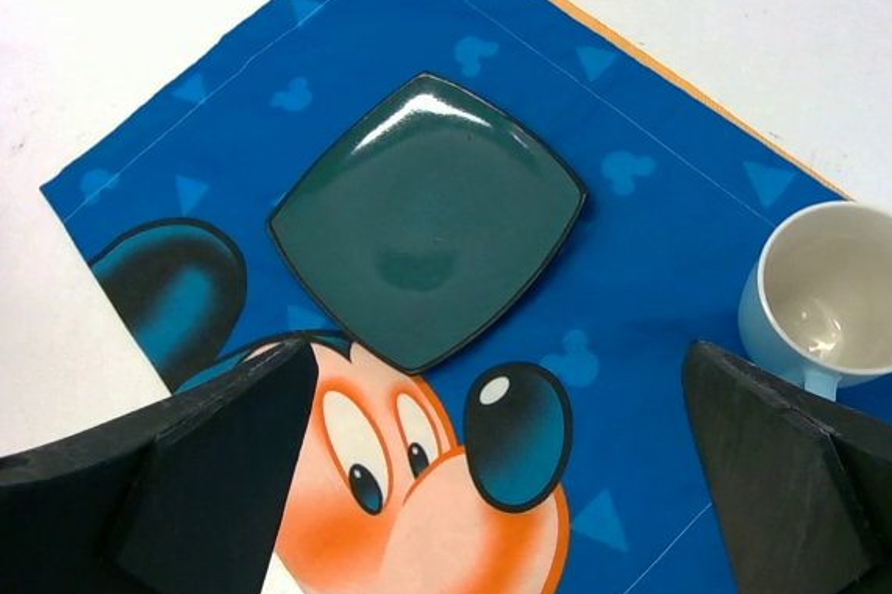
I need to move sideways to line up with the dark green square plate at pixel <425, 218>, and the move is 2 in to the left.
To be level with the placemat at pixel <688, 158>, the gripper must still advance 10 in.
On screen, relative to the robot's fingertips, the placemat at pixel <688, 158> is higher.
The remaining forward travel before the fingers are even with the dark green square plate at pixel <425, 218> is 9 in.
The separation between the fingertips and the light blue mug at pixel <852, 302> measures 11 in.
